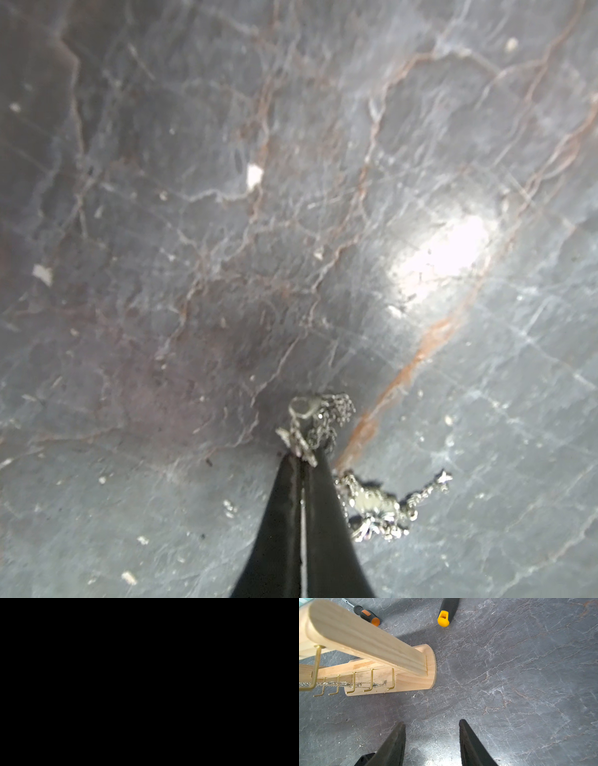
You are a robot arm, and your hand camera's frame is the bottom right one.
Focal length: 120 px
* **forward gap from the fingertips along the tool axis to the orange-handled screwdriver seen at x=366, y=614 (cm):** 25.9
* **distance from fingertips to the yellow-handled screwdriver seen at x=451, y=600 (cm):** 22.4
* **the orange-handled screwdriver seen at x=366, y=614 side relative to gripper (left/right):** left
